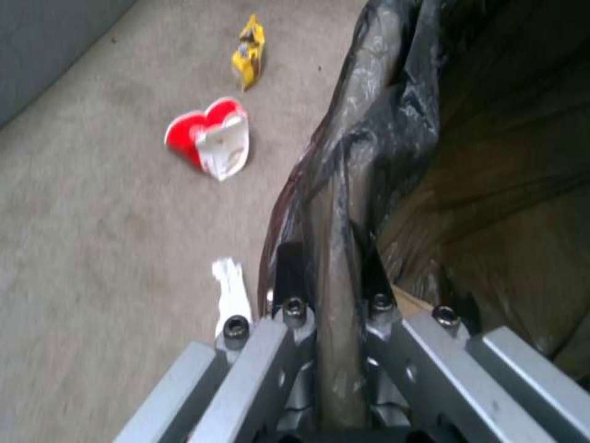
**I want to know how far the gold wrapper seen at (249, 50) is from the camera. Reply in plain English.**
The gold wrapper seen at (249, 50) sits 62.7 cm from the camera.

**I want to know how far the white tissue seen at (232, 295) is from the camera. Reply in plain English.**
The white tissue seen at (232, 295) sits 41.2 cm from the camera.

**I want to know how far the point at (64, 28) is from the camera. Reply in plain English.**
The point at (64, 28) sits 56.6 cm from the camera.

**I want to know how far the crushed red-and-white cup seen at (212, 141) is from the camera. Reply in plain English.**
The crushed red-and-white cup seen at (212, 141) sits 47.0 cm from the camera.

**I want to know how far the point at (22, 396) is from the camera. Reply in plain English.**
The point at (22, 396) sits 32.5 cm from the camera.

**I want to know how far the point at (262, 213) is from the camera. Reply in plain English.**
The point at (262, 213) sits 49.1 cm from the camera.

